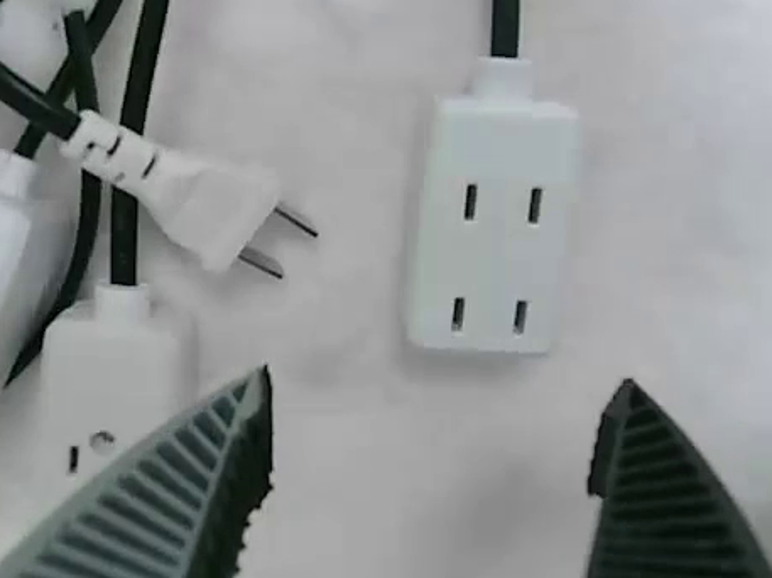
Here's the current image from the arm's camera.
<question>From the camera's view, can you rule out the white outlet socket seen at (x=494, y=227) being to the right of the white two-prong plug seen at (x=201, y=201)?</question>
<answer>no</answer>
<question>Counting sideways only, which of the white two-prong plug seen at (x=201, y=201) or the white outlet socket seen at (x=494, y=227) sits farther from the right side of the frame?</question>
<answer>the white two-prong plug</answer>
